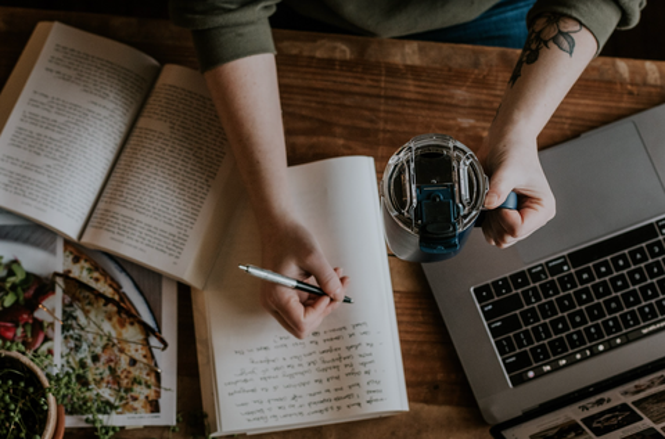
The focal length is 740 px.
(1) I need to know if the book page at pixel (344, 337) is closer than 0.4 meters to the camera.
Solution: nope
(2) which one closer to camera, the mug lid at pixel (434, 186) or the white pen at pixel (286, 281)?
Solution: the mug lid
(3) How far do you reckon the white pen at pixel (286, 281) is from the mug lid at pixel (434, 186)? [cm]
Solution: approx. 20.7 centimeters
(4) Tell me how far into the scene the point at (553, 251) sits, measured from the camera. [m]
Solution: approx. 0.788 meters
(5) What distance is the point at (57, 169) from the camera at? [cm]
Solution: approx. 78.9 centimeters
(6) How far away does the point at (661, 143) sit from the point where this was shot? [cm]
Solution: approx. 81.3 centimeters
